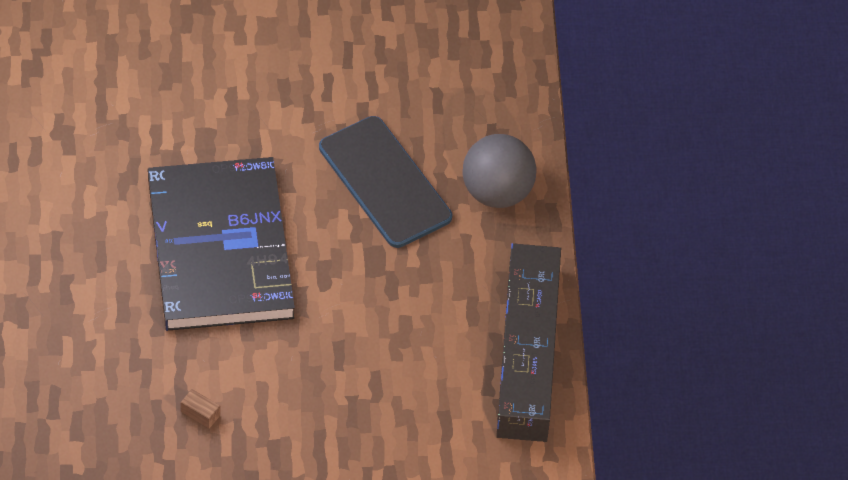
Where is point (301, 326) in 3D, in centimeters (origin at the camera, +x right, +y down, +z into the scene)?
(-11.4, 8.0, 341.7)

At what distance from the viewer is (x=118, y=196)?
3.494 meters

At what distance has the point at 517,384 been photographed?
3.344 meters

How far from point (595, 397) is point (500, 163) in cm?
84.5

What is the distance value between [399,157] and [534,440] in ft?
1.100

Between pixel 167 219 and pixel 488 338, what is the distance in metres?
0.323

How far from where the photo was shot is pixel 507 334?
11.071 ft

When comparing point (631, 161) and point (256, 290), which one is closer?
point (256, 290)

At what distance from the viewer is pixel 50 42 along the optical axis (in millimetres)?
3597

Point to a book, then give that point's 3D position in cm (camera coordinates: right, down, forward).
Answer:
[220, 244], at (-19.0, 0.4, 344.4)

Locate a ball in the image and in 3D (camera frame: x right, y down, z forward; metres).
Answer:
(499,170), at (0.071, -0.065, 3.451)

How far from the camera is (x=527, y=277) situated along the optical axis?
3412mm

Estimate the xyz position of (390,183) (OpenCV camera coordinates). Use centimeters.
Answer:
(-3.2, -5.4, 350.5)

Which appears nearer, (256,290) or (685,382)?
(256,290)

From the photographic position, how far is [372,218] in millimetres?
3483

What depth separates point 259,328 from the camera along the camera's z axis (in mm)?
3414

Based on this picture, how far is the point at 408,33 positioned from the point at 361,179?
0.190 metres

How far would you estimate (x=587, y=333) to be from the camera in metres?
4.298
